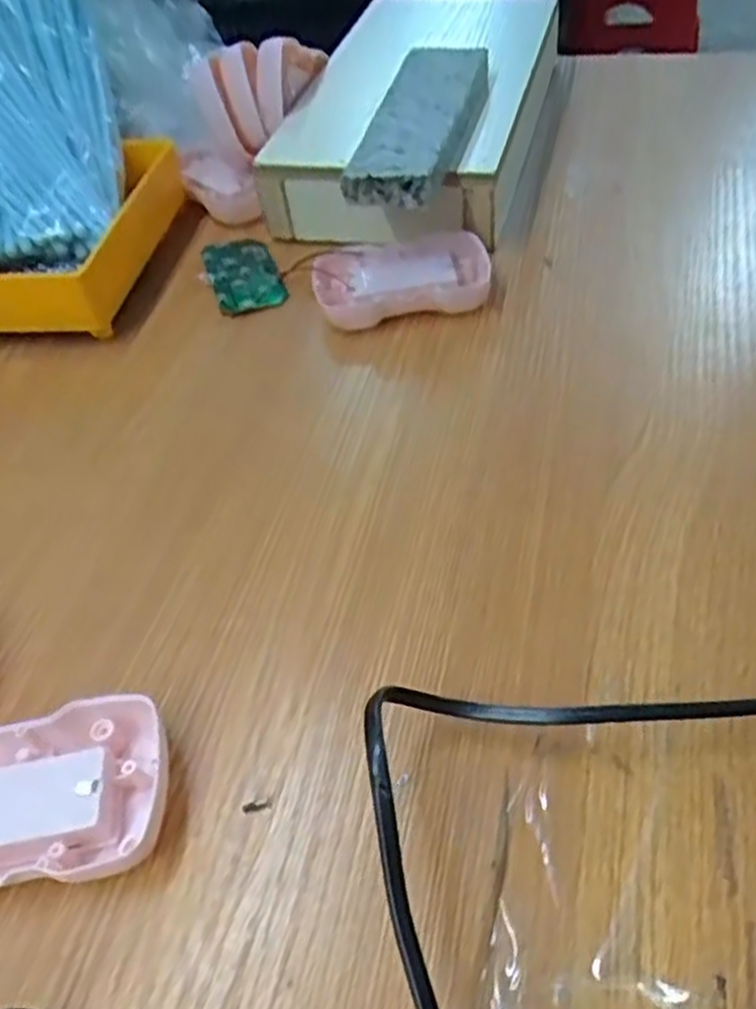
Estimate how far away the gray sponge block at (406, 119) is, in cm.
40.5
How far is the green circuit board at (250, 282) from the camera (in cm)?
42.2
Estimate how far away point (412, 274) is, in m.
0.380
